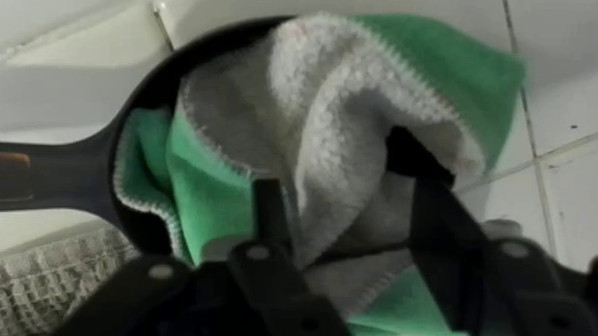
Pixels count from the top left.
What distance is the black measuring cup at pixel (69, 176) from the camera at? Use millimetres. 191
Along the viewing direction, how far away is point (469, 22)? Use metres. 0.230
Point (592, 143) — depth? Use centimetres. 26.4
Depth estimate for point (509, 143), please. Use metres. 0.255
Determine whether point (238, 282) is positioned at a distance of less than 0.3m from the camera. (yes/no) yes
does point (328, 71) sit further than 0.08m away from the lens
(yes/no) yes
